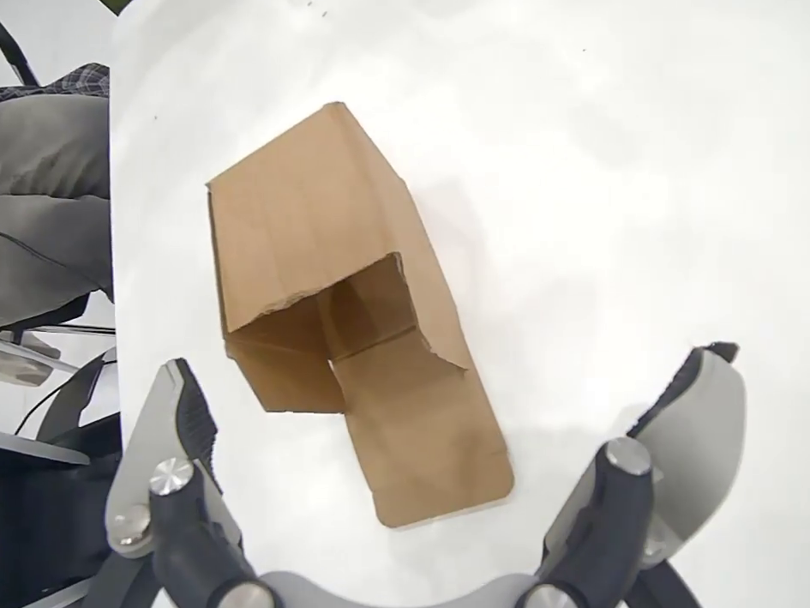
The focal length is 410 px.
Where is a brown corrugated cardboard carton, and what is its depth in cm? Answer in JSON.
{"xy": [337, 304], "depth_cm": 24.9}
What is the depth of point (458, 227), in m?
0.24
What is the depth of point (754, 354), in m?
0.17
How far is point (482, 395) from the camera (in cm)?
21.3
